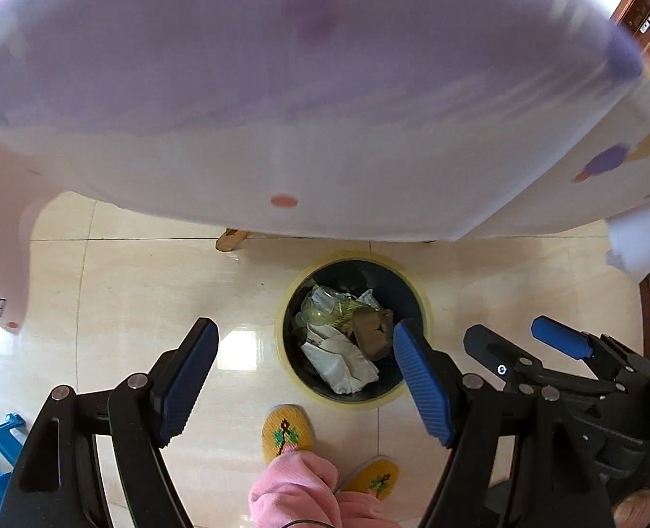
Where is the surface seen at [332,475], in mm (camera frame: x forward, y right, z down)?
(496, 22, 444)

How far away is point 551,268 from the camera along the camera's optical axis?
81.3 cm

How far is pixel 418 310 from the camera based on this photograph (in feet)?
1.519

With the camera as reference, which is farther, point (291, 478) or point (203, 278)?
point (203, 278)

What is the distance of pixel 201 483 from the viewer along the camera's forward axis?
1.735ft

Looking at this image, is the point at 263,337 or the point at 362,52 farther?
the point at 263,337

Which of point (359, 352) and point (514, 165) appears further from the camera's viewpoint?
point (359, 352)

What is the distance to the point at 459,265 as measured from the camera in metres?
0.760

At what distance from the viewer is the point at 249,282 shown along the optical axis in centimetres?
68.6

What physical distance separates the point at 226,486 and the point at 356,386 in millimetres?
449

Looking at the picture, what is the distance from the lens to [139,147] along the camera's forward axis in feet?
0.358

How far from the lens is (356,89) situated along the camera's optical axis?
0.294 ft

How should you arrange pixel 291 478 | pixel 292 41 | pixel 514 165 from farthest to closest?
pixel 291 478 > pixel 514 165 > pixel 292 41

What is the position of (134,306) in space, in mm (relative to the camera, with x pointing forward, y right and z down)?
(629, -482, 116)

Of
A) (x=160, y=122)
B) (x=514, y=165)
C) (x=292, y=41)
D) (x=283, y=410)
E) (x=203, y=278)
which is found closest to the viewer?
(x=292, y=41)

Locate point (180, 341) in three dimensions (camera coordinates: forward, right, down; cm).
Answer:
(62.6, -34.3, 19.2)

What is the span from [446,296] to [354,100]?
0.724 metres

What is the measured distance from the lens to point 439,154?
0.123 meters

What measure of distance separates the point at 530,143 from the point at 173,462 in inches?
33.31

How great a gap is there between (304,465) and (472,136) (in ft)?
1.948

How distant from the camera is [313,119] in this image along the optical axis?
10.3 centimetres

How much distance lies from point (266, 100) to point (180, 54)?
0.036m

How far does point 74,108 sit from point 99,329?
0.756m
